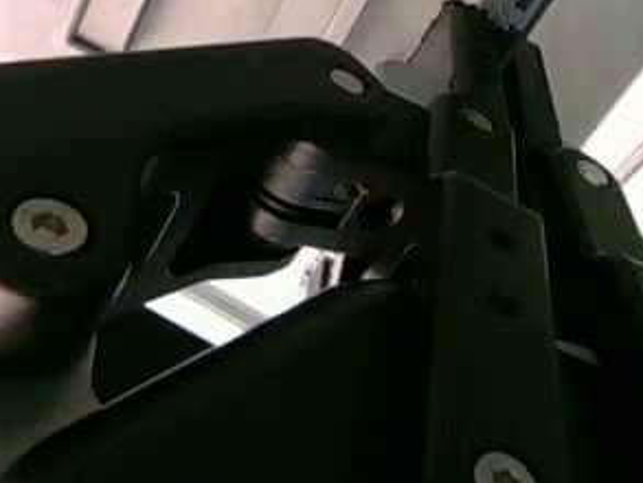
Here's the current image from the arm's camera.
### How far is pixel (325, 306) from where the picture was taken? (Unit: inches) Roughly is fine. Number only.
3

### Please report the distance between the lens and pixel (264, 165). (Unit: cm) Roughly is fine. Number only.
11

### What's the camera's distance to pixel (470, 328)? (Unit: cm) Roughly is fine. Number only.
8

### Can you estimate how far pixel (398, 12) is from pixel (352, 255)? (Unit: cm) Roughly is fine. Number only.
12

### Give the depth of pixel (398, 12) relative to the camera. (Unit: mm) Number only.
216

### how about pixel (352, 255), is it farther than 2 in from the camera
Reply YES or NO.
YES

